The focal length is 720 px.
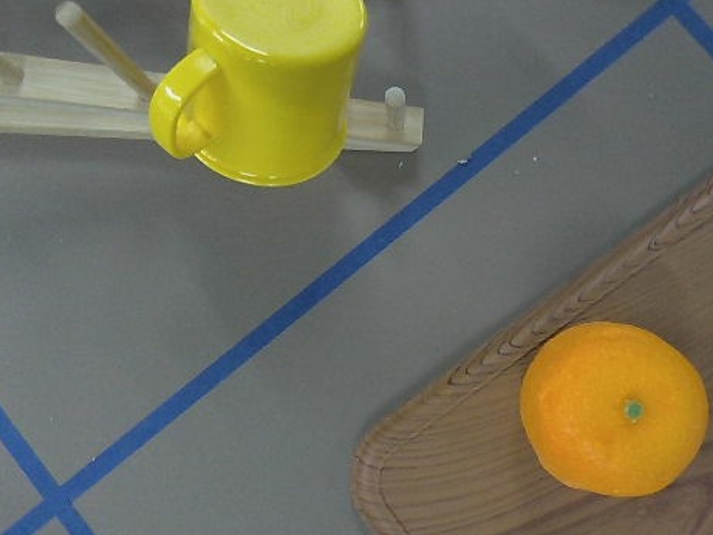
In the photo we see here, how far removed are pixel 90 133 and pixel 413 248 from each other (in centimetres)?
17.2

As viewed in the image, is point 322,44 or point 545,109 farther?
point 545,109

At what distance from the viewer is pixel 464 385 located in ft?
1.118

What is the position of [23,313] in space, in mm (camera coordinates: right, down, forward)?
(-169, 23, 365)

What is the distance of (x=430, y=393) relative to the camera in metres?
0.344

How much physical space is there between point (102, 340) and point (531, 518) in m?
0.226

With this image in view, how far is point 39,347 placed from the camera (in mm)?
363

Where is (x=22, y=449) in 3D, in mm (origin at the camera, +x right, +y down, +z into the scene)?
(-167, 91, 358)

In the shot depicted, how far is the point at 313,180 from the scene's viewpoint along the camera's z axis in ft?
1.198

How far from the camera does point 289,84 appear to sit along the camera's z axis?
0.855 ft

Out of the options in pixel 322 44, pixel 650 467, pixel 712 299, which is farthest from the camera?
pixel 712 299

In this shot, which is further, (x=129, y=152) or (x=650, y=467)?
(x=129, y=152)

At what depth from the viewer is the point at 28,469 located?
1.172 ft

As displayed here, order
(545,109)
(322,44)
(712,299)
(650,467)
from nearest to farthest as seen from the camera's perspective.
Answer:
(322,44) < (650,467) < (712,299) < (545,109)

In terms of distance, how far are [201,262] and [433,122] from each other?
0.137m

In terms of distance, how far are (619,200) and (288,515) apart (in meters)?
0.225

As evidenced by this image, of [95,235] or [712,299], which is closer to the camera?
[712,299]

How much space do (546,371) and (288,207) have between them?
5.93 inches

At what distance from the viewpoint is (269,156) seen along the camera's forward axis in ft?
0.954

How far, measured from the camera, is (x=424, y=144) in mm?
365

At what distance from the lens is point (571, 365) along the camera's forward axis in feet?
0.959

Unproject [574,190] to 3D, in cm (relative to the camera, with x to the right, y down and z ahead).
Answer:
(10.9, -3.8, 35.9)

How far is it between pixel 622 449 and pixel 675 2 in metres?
0.232
